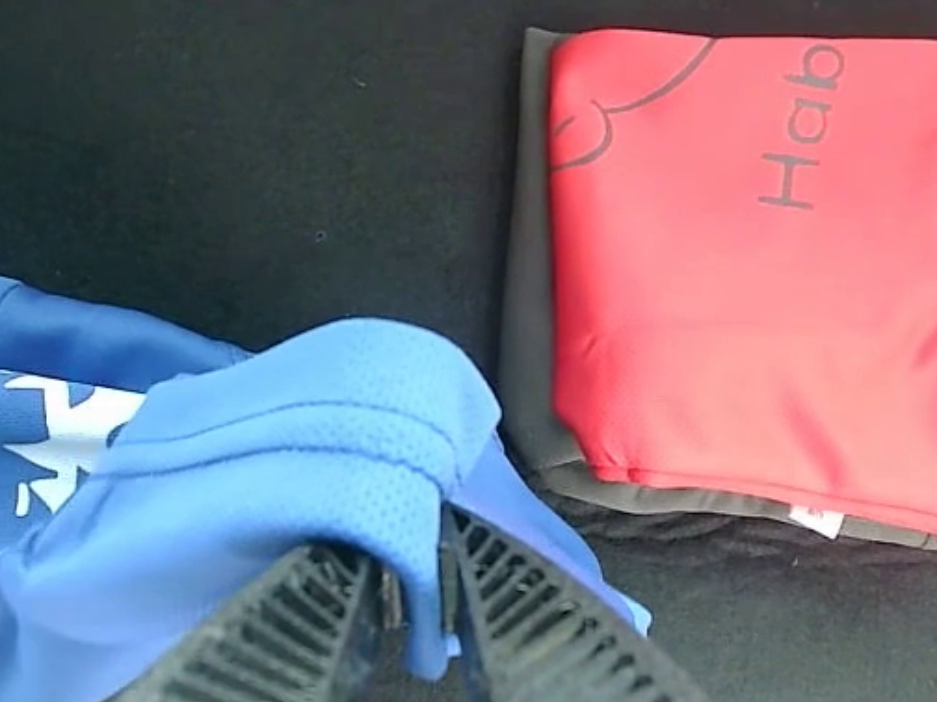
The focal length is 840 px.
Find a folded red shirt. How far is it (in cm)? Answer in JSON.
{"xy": [800, 268], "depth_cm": 23.5}
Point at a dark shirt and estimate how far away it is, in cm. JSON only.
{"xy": [528, 376], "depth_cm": 24.8}
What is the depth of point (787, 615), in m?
0.273
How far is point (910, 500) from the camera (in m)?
0.226
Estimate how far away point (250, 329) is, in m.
0.261
